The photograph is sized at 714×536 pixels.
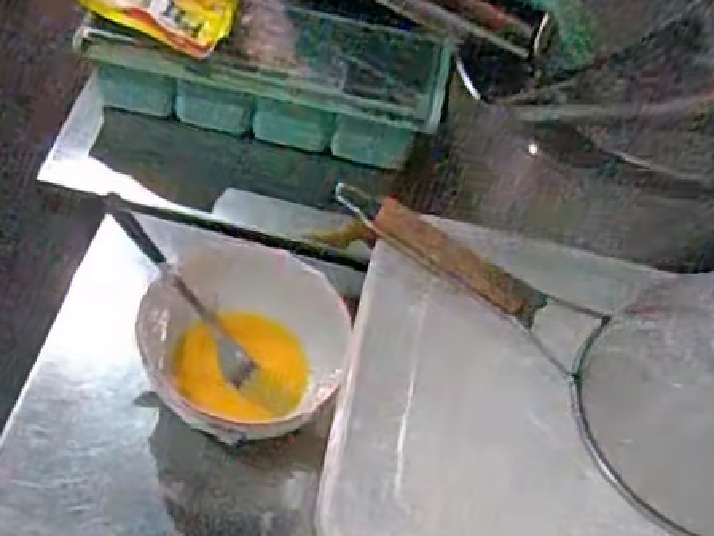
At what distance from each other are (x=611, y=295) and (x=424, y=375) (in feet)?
0.468

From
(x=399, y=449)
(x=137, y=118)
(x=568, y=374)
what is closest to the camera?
(x=399, y=449)

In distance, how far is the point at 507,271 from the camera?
25.74 inches

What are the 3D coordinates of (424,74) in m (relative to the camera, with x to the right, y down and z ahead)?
(0.052, -0.155, 0.765)

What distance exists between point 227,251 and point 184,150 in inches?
8.72

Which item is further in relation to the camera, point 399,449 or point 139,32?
point 139,32

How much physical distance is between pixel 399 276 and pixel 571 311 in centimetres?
11.7

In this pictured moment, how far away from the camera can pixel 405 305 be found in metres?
0.618

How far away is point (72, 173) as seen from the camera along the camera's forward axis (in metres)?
0.783

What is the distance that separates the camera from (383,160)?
0.814 m

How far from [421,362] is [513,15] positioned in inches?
11.16

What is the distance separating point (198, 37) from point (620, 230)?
379 mm

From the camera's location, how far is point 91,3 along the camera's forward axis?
0.764 meters

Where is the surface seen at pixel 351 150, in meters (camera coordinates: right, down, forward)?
(-0.007, -0.102, 0.820)

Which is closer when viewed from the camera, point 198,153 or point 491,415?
point 491,415

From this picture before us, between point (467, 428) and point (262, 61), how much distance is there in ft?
1.213

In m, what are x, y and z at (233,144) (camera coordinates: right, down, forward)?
(-0.115, -0.114, 0.845)

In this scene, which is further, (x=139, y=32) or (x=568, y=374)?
(x=139, y=32)

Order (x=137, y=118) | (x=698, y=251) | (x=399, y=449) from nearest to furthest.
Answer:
(x=399, y=449) < (x=698, y=251) < (x=137, y=118)

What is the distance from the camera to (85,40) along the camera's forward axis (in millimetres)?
788

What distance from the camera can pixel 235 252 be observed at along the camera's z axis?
0.676 m

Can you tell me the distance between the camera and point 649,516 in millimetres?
561

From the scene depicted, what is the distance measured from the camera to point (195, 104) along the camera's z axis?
818 millimetres
